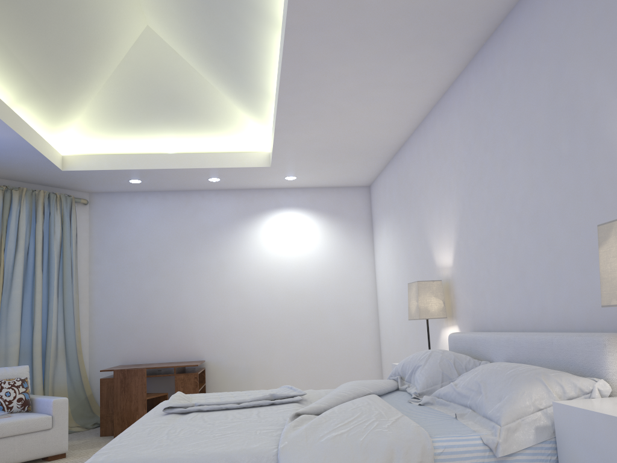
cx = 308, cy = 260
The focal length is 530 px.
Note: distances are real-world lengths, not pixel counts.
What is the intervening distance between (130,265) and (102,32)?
2555 mm

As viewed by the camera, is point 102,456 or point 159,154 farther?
point 159,154

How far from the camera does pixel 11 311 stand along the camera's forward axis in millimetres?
5062

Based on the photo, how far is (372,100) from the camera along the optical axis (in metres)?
3.87

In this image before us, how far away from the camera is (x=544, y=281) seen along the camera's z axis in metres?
2.60

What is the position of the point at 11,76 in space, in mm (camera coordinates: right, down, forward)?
(-2178, -1349, 3916)

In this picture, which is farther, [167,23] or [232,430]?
[167,23]

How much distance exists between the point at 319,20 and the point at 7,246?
3.94 meters

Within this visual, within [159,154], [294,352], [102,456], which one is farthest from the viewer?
[294,352]

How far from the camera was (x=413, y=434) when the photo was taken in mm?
1810

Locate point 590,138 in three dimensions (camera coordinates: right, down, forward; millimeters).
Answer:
(1170, -505, 2212)

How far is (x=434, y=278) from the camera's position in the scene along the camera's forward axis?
416 centimetres

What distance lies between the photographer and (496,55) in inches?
119

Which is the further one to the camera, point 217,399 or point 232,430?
point 217,399

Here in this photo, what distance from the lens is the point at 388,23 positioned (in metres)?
2.89

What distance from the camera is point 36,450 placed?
3921 millimetres

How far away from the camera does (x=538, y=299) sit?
2.66 metres

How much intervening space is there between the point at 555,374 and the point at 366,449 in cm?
79

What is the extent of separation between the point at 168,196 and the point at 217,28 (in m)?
2.57

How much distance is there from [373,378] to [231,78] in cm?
351

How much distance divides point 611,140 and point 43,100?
13.7 ft

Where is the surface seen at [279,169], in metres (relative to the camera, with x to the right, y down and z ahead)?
(-0.29, -0.92, 5.43)

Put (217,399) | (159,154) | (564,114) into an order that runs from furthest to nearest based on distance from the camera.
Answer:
(159,154), (217,399), (564,114)
